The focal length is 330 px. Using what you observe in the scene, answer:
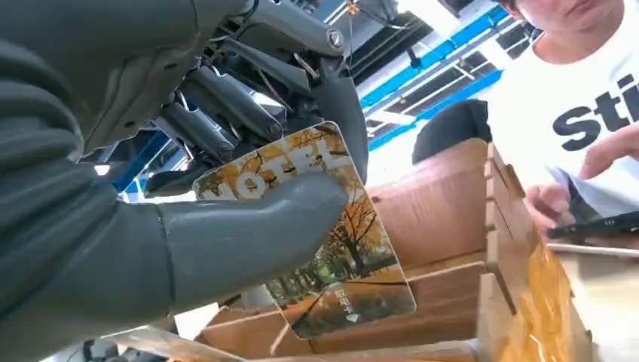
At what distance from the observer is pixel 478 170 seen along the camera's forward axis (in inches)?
8.37

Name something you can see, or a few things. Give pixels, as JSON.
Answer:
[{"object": "card", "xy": [353, 255]}]

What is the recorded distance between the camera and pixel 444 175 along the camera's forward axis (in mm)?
225

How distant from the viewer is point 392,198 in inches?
9.62

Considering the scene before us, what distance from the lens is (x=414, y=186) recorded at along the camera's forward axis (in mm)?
236

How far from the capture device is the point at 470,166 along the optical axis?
21.6 cm
